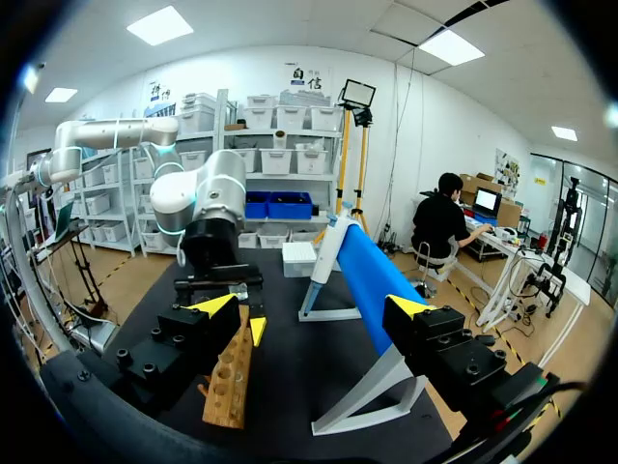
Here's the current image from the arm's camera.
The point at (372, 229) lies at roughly 268.4 cm from the camera.
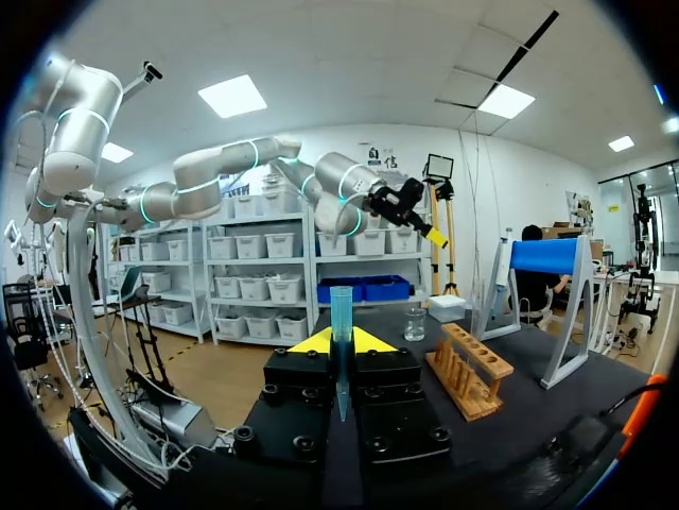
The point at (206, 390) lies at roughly 121.6 cm from the camera.
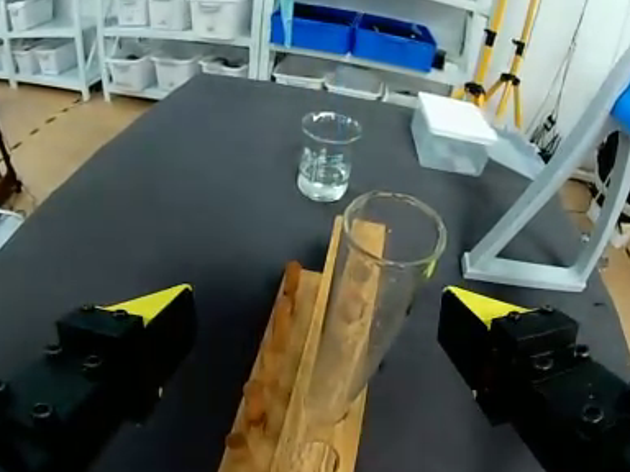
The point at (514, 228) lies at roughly 27.9 cm from the camera.
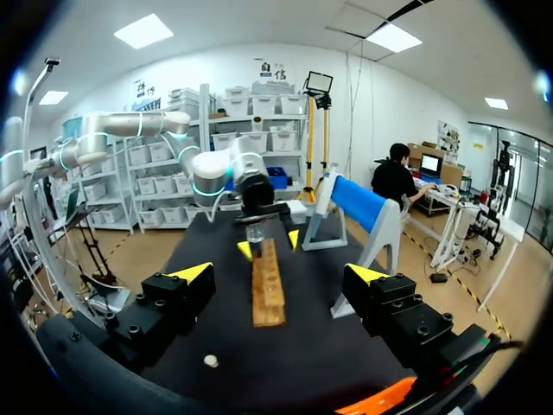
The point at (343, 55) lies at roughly 206.4 cm from the camera.
